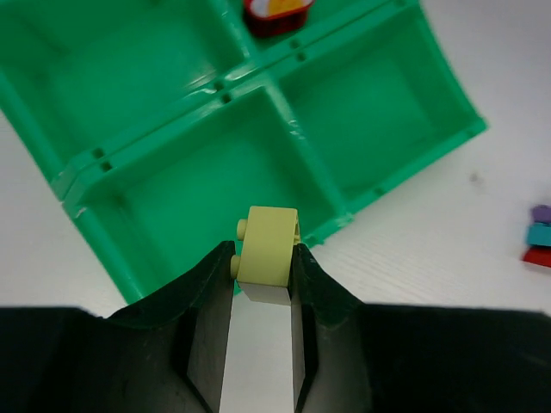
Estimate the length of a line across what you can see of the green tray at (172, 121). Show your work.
True span: about 31.7 cm
Opposite edges: (29, 151), (449, 151)
Span in the image = 449 - 29 = 420 px
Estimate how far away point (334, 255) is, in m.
0.325
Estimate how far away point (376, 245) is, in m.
0.333
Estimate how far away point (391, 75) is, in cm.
33.0
